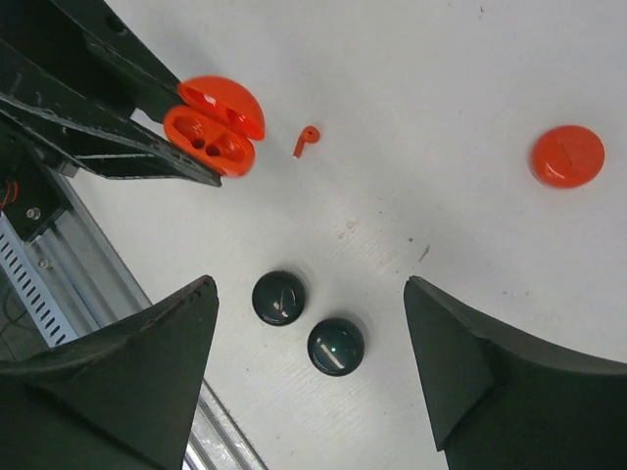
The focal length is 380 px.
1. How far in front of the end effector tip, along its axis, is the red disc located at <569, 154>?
Around 0.15 m forward.
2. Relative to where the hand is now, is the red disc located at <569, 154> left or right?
For the red disc located at <569, 154>, it's right.
